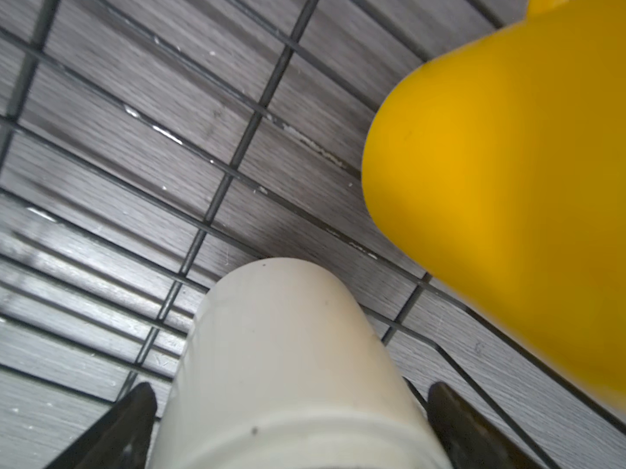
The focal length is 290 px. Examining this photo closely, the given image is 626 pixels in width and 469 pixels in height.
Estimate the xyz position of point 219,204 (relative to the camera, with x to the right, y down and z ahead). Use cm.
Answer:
(-4.6, -1.4, 13.9)

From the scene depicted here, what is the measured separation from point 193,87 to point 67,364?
0.149 m

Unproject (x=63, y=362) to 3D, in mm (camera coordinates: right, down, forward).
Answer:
(-133, 63, 148)

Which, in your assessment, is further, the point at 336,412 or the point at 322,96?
the point at 322,96

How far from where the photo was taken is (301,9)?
0.401ft

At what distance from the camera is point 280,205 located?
145 mm

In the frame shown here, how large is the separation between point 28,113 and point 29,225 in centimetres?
4.6

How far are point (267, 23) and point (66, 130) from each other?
0.095 meters

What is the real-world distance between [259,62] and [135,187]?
7.6cm

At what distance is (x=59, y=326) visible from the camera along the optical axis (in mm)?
142

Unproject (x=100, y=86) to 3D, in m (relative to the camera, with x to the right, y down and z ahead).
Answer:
(-0.089, -0.058, 0.115)

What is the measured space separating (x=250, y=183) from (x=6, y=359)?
0.153 metres

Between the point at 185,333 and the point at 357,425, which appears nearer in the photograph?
the point at 357,425

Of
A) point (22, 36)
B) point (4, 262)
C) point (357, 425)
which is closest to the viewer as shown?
point (357, 425)

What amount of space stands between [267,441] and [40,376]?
16.7 centimetres

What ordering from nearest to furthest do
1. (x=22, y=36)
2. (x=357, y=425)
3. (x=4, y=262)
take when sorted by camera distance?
(x=357, y=425) < (x=22, y=36) < (x=4, y=262)

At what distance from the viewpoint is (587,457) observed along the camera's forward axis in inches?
9.89

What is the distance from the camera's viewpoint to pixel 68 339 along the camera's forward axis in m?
0.146

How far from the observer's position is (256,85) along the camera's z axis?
0.417 feet

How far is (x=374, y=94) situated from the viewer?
0.455 ft

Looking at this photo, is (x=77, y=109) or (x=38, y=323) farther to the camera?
(x=38, y=323)

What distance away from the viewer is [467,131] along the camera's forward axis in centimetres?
6.6

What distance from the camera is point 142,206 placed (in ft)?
0.432
